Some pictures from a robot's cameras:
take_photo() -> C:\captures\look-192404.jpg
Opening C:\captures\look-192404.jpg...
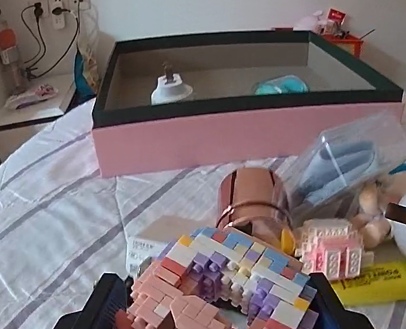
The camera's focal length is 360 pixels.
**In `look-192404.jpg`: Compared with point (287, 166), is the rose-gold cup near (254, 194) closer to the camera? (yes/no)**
Yes.

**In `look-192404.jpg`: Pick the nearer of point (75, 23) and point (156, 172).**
Point (156, 172).

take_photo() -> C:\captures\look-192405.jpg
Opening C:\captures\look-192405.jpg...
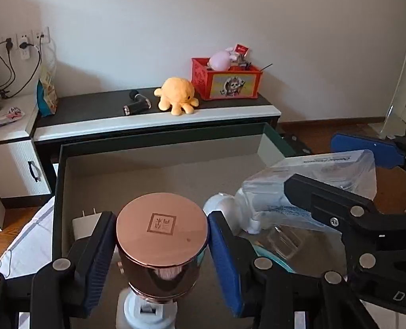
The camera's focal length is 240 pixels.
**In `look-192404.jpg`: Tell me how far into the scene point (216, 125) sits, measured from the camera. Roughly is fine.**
About 29 cm.

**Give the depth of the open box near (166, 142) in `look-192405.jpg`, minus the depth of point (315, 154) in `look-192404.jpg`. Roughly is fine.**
11 cm.

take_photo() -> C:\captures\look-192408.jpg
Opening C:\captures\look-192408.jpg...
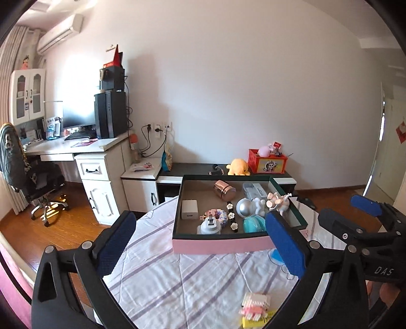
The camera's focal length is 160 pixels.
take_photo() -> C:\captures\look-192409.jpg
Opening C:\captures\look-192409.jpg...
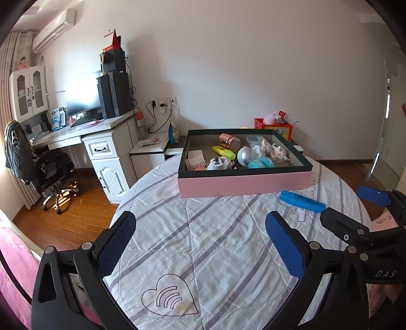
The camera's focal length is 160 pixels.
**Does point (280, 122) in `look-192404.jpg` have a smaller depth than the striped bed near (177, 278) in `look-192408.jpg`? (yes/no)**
No.

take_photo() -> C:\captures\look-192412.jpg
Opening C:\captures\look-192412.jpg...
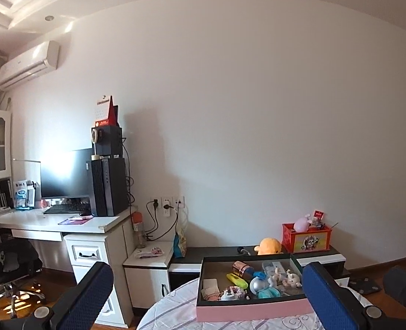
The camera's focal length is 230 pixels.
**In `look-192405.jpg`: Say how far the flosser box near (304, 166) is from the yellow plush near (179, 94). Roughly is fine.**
About 94 cm.

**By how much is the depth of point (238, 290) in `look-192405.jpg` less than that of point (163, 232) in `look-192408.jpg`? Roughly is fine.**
25 cm.

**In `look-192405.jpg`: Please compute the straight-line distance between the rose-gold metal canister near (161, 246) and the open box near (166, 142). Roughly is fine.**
About 23 cm.

